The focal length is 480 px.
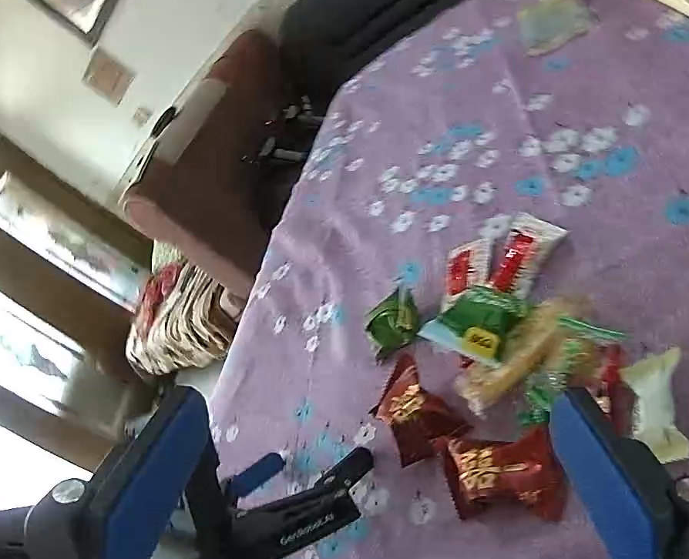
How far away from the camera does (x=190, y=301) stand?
2133 millimetres

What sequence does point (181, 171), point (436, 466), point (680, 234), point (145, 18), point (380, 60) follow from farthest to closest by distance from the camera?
1. point (145, 18)
2. point (181, 171)
3. point (380, 60)
4. point (436, 466)
5. point (680, 234)

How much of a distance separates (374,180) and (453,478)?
1.216ft

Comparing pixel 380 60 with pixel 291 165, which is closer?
pixel 380 60

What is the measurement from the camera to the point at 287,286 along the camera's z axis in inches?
21.89

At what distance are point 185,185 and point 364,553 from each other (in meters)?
1.402

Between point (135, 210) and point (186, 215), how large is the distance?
7.06 inches

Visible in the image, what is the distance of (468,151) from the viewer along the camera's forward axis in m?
0.424

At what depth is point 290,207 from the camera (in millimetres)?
669

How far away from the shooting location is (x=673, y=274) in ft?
0.714

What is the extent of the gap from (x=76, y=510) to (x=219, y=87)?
1.795m

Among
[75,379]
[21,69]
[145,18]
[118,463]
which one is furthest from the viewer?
[75,379]

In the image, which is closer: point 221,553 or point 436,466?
point 221,553

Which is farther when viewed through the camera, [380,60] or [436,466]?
[380,60]

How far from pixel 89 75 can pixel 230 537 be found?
9.381ft

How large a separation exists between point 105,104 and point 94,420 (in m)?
2.206

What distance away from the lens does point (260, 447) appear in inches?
16.86

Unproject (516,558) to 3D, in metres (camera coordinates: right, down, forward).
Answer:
(0.087, 0.148, 0.206)

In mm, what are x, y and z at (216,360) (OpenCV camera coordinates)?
(-676, 428, 2408)

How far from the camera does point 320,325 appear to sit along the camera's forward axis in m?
0.466

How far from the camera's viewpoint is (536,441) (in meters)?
0.215

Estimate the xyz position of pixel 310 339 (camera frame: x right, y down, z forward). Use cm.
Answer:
(-3.3, 5.9, 46.6)

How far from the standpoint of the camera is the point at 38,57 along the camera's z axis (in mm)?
2249
